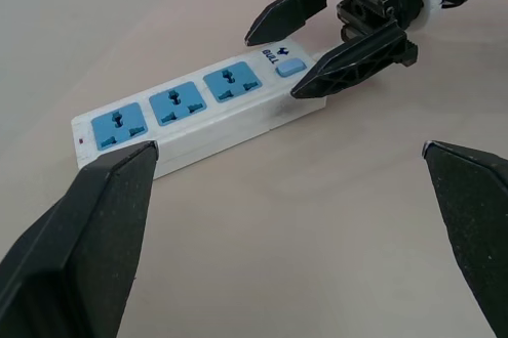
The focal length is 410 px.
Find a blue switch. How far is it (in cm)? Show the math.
Position in the image: (289, 66)
Endpoints: (277, 72), (303, 61)
Size in the image = sqrt((303 - 277)**2 + (72 - 61)**2) = 28 px
Actual size ~ 2.0 cm
Depth = focal length * actual size / size in the image = 410 * 2.0 / 28 = 29.3 cm
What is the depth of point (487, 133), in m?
0.274
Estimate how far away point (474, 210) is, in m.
0.081
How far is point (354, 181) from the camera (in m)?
0.261
